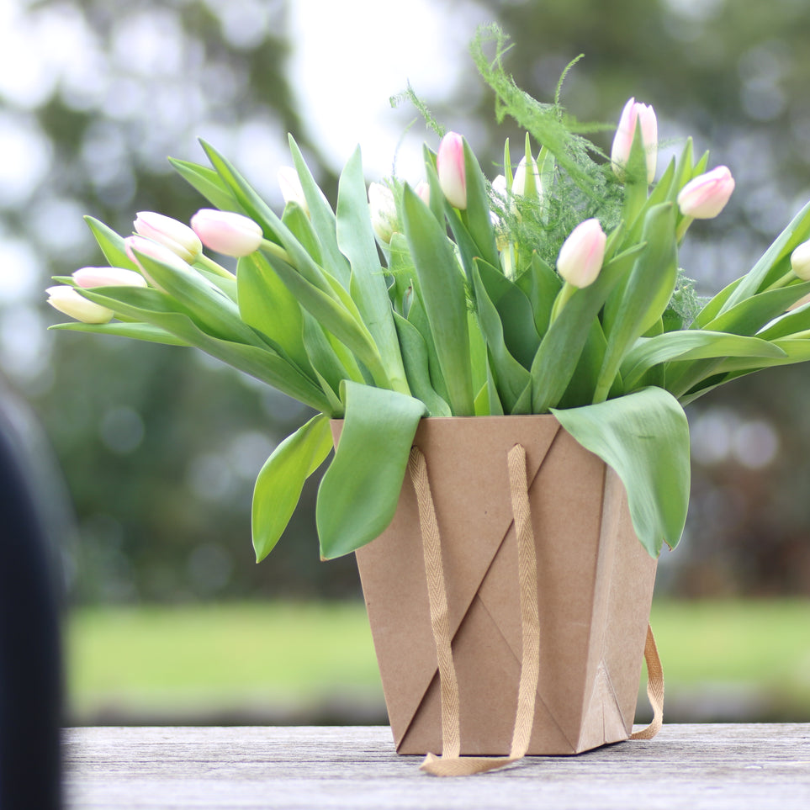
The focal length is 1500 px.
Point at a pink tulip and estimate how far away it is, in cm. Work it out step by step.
Position in the image: (626, 138)
Edges: (625, 175), (639, 103)
Size in the image = √((639 - 625)² + (175 - 103)²) = 73 px
True size ≈ 4.0 cm
Depth = focal length × true size / size in the image = 1500 × 4.0 / 73 = 82.2 cm
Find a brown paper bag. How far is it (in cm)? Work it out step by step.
Position in the image: (489, 592)
Edges: (502, 417), (531, 753)
Size in the image = √((531 - 502)² + (753 - 417)²) = 337 px
True size ≈ 17.4 cm
Depth = focal length × true size / size in the image = 1500 × 17.4 / 337 = 77.4 cm
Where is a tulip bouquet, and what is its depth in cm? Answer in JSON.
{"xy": [481, 305], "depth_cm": 79.0}
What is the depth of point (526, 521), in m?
0.761
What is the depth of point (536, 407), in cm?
78.5
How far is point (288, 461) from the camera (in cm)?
85.7
